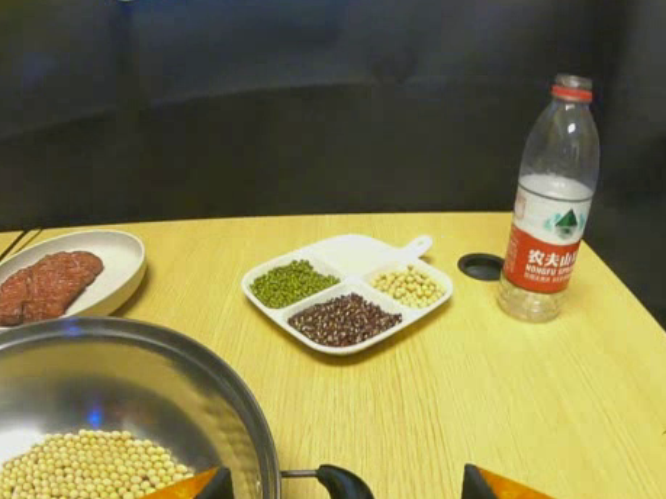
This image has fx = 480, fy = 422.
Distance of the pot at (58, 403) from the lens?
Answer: That's 25.8 cm.
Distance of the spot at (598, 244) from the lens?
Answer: That's 61.1 cm.
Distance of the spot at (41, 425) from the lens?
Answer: That's 24.8 cm.
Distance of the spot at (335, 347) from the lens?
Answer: That's 34.0 cm.
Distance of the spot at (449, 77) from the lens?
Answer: That's 54.8 cm.
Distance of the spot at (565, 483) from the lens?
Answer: That's 21.9 cm.
